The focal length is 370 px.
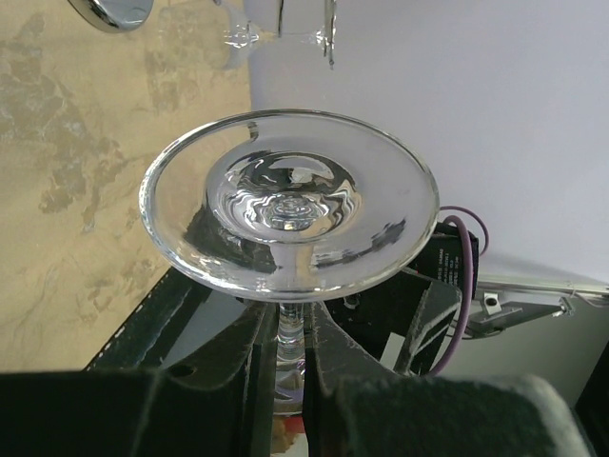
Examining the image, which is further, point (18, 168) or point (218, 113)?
point (218, 113)

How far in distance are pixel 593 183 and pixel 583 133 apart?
0.128m

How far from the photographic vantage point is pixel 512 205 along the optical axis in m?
0.894

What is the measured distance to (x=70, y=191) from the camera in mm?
369

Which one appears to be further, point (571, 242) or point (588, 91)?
point (571, 242)

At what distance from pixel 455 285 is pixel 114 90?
1.357 ft

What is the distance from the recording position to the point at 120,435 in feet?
0.125

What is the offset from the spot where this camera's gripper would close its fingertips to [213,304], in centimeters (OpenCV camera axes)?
(-18.2, 11.8, 57.8)

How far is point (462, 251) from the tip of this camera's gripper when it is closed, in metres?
0.219

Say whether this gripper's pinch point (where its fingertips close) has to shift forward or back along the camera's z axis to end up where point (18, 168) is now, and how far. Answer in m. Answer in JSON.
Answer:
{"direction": "forward", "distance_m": 0.163}

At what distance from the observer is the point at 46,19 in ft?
1.065

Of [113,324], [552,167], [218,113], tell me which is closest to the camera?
[113,324]

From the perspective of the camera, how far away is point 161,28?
0.491 m

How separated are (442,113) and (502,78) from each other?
132 mm

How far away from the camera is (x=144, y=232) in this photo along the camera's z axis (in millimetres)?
495

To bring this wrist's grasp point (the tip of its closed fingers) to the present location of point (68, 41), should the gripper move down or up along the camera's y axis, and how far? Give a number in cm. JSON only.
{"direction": "up", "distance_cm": 20.5}

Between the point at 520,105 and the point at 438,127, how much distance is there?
6.63 inches

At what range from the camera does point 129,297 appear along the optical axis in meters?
0.476

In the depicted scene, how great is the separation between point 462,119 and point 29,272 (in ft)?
2.667

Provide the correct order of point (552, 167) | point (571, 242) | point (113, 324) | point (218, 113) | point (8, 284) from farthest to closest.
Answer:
point (571, 242), point (552, 167), point (218, 113), point (113, 324), point (8, 284)

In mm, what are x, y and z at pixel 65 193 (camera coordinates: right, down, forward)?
(-241, -37, 361)

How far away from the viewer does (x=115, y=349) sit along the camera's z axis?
453 millimetres

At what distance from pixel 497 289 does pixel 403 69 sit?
612 millimetres

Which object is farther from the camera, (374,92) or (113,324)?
(374,92)

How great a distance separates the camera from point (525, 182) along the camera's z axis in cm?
86.0

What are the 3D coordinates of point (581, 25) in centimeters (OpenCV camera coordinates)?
(50.9, -38.7, 68.9)

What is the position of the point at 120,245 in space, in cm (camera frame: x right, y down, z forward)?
(-23.2, 1.7, 45.0)
